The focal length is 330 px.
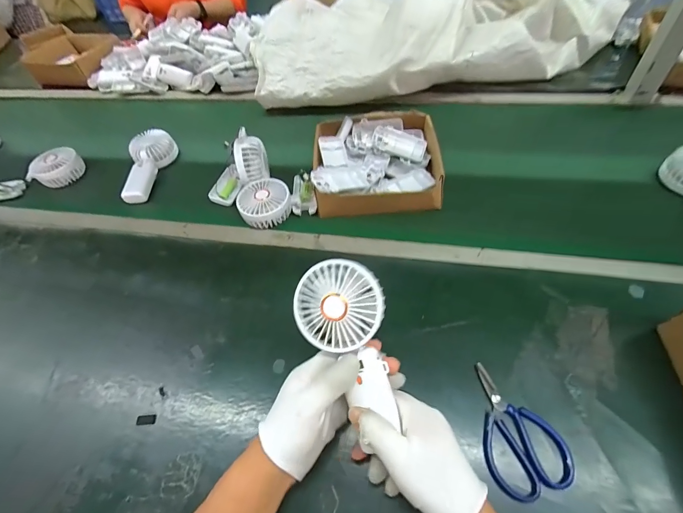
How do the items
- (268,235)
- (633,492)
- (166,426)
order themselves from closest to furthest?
(633,492) < (166,426) < (268,235)

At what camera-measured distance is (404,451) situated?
28.6 centimetres

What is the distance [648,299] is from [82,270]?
31.49 inches

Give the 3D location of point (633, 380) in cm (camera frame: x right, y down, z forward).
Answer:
(33.8, 14.3, 38.8)

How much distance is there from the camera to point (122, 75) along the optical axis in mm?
885

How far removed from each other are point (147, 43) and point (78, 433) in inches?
37.48

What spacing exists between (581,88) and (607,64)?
122 millimetres

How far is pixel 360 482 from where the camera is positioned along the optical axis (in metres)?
0.340

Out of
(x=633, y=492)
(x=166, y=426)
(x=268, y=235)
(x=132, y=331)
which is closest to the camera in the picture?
(x=633, y=492)

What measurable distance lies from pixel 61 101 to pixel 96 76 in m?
0.131

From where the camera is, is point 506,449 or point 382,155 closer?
point 506,449

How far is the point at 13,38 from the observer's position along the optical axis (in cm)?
126.7

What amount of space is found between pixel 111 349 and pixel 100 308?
0.072 meters

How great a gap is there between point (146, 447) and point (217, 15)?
128.9 centimetres

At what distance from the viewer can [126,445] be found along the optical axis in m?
0.387

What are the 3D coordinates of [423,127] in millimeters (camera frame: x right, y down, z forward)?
(149, -236, 609)

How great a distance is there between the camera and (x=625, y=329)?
1.308 feet

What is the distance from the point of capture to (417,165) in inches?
23.08

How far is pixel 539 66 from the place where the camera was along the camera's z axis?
691 millimetres

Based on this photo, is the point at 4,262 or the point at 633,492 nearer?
the point at 633,492

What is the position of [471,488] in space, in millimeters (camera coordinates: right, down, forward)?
(107, 190, 274)

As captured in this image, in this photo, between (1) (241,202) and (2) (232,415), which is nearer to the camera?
(2) (232,415)

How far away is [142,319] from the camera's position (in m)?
0.479
